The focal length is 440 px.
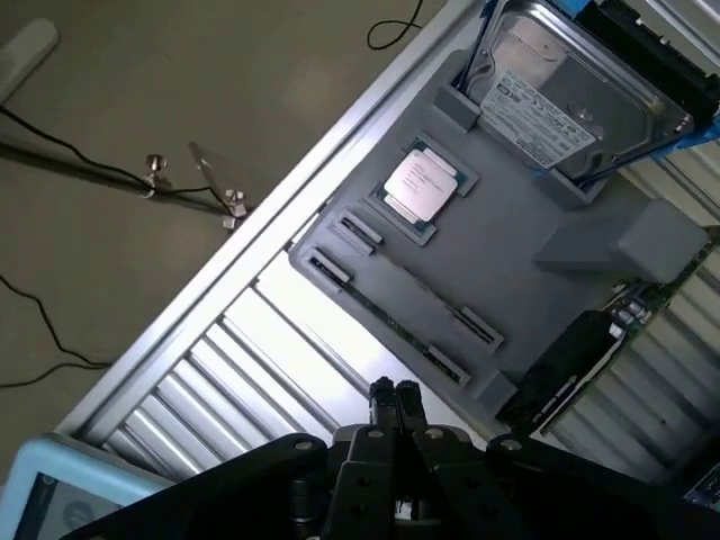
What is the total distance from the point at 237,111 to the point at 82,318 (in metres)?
0.72

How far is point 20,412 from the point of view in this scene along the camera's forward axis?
4.098ft

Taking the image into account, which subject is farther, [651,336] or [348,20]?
[348,20]

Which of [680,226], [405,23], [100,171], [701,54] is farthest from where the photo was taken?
[405,23]

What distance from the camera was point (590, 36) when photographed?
17.9cm

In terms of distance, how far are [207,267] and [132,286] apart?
1.02 m

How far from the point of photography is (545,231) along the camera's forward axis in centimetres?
32.2

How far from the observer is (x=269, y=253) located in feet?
1.12

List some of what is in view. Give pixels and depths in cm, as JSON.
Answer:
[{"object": "ram", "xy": [388, 317], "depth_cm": 32.8}, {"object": "silver processor chip", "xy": [419, 182], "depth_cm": 31.4}, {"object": "hard drive", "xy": [560, 104], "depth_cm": 22.2}, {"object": "grey parts tray", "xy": [506, 270], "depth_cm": 32.3}]

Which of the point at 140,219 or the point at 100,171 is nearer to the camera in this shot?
the point at 100,171

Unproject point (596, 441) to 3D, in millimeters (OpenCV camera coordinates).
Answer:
(179, 126, 330)

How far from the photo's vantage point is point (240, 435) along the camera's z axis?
0.35 meters

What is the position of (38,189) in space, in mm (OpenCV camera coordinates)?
(-907, -242, 1239)

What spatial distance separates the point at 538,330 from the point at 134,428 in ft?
1.06

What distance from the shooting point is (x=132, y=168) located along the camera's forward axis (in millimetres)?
1207

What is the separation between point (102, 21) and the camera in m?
1.21

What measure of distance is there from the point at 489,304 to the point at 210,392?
0.739 feet

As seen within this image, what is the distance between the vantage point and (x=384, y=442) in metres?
0.11
